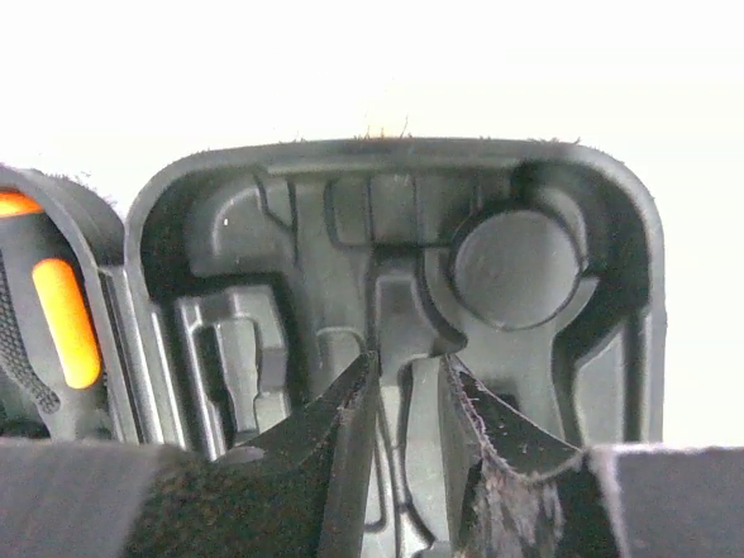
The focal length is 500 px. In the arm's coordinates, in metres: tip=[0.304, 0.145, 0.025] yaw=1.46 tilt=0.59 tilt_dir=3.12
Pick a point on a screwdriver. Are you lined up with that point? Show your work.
Screwdriver: pixel (48, 347)
Going straight down, the gripper lands at: (407, 361)
Offset right in the image ~ -0.103 m
Offset up in the image ~ 0.009 m
Image right, in the arm's axes = (cos(yaw), sin(yaw)) = (cos(1.46), sin(1.46)) = (0.111, 0.994)
Image up, in the arm's axes = (-sin(yaw), cos(yaw)) = (-0.994, 0.111)
Move = offset right * image right + offset up * image up = -0.103 * (0.111, 0.994) + 0.009 * (-0.994, 0.111) = (-0.020, -0.101) m
Goal = tip + move = (0.304, 0.145) + (-0.020, -0.101) = (0.284, 0.044) m
Distance to move = sqrt((-0.020)**2 + (-0.101)**2) = 0.103 m
Lined up (within 0.02 m)? 0.103 >= 0.02, so no
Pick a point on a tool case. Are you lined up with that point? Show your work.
Tool case: pixel (262, 265)
Going straight down, the gripper lands at: (407, 361)
Offset right in the image ~ -0.046 m
Offset up in the image ~ 0.028 m
Image right, in the arm's axes = (cos(yaw), sin(yaw)) = (cos(1.46), sin(1.46)) = (0.111, 0.994)
Image up, in the arm's axes = (-sin(yaw), cos(yaw)) = (-0.994, 0.111)
Move = offset right * image right + offset up * image up = -0.046 * (0.111, 0.994) + 0.028 * (-0.994, 0.111) = (-0.033, -0.043) m
Goal = tip + move = (0.304, 0.145) + (-0.033, -0.043) = (0.271, 0.102) m
Distance to move = sqrt((-0.033)**2 + (-0.043)**2) = 0.054 m
Lined up (within 0.02 m)? 0.054 >= 0.02, so no
